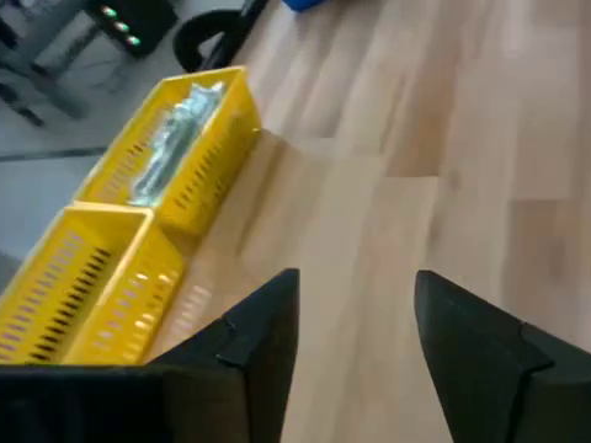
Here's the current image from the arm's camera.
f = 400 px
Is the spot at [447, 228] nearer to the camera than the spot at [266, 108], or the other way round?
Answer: the spot at [447, 228]
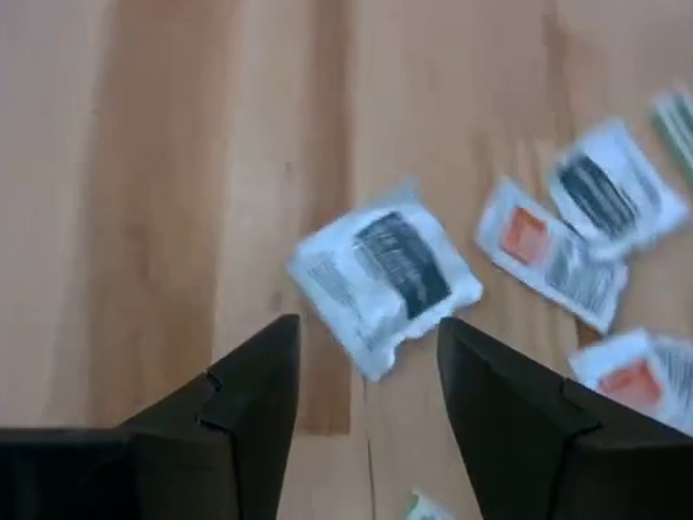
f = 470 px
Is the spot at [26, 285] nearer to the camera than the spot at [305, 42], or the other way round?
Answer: the spot at [26, 285]
